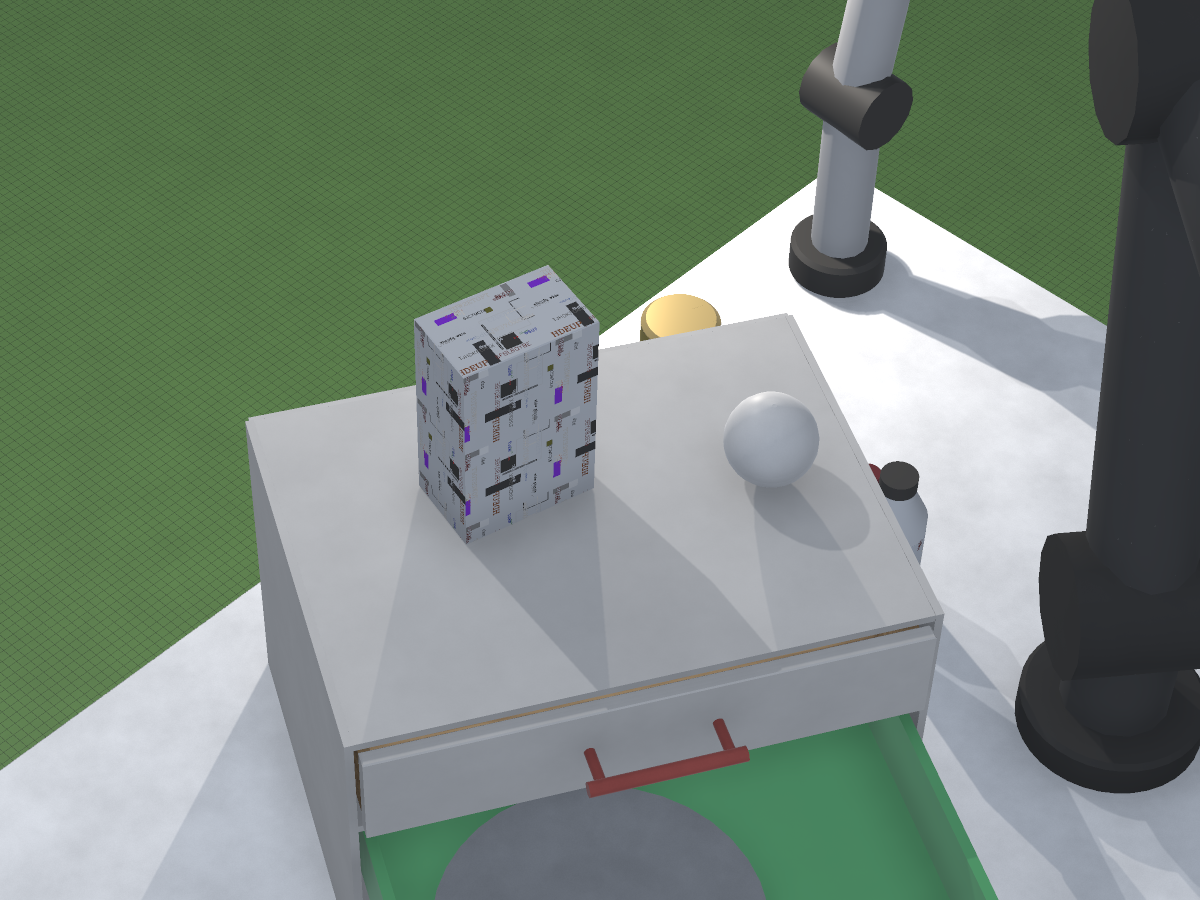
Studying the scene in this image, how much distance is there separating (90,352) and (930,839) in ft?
5.75

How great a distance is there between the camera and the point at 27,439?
331.8 cm

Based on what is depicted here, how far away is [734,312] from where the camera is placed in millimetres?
2470

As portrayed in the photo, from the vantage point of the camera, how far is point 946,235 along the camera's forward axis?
254.7 cm

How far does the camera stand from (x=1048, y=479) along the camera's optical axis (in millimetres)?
2338

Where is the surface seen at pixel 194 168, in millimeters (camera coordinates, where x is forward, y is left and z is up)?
(3665, 532, 369)

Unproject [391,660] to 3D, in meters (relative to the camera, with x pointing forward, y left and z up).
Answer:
(1.839, 0.137, -0.138)

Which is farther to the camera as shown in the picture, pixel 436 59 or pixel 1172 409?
pixel 436 59

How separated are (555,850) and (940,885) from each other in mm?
268

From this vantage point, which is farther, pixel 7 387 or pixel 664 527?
pixel 7 387

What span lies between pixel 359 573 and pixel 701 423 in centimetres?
27.8

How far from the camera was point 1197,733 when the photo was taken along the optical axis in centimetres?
211.2

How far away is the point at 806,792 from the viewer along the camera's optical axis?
1.99m

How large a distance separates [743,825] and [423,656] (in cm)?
28.1

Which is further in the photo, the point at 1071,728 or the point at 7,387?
the point at 7,387

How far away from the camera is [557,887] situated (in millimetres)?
1920

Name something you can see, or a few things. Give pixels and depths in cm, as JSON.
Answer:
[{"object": "box", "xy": [506, 402], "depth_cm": 183.5}]

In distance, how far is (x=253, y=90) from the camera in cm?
378.0
